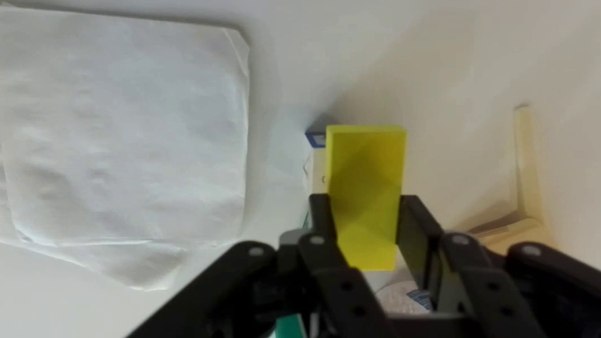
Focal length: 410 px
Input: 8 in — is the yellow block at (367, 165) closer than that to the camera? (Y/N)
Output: Y
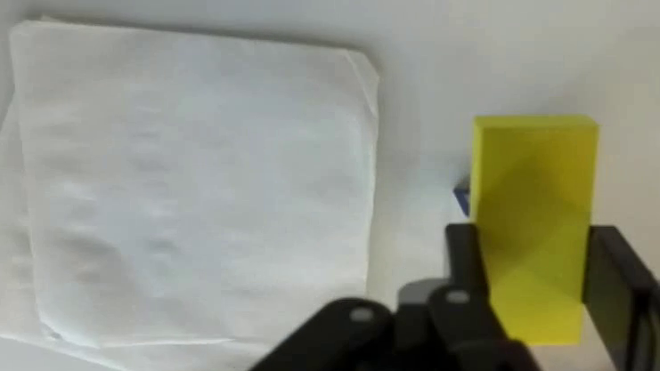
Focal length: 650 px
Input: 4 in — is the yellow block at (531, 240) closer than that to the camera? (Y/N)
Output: N
